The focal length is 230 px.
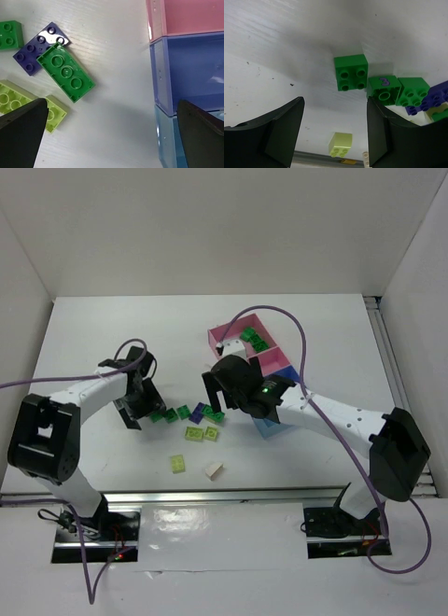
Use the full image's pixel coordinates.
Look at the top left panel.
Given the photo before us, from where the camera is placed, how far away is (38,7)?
0.273 metres

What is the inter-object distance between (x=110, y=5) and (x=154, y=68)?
93 millimetres

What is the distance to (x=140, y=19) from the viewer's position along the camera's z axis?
0.274 meters

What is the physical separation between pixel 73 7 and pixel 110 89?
110 mm

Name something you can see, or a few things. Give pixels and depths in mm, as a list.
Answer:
- light blue box (165, 141): 240 mm
- periwinkle box (161, 69): 223 mm
- legos (65, 73): 255 mm

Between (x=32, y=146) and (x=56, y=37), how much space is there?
16.6 centimetres

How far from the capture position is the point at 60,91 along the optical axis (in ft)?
0.926

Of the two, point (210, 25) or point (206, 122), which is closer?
point (206, 122)

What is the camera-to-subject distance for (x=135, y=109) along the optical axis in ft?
0.933

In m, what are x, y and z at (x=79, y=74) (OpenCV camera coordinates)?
(-0.036, -0.010, 0.255)

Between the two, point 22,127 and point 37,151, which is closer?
point 22,127

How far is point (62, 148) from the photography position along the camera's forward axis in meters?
0.289

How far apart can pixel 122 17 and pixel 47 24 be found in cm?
9.2

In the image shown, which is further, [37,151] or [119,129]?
[119,129]

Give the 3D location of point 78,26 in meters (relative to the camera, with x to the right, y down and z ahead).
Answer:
(-0.040, -0.070, 0.275)

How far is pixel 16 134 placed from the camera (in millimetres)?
110

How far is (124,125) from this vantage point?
0.939 ft

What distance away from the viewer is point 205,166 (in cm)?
9.9
